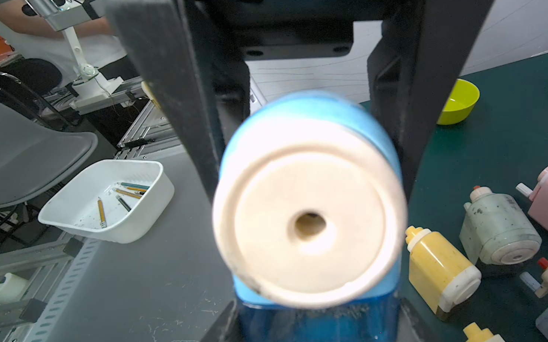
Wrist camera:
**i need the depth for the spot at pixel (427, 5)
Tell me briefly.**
5.9 cm from the camera.

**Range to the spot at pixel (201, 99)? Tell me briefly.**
The spot at pixel (201, 99) sits about 8.0 cm away.

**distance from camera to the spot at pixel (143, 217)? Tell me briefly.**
Depth: 53.8 cm.

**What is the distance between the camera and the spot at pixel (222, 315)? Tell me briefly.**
About 9.1 cm.

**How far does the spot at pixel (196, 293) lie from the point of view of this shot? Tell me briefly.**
41.6 cm from the camera.

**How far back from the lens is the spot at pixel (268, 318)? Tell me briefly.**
Roughly 8.2 cm.

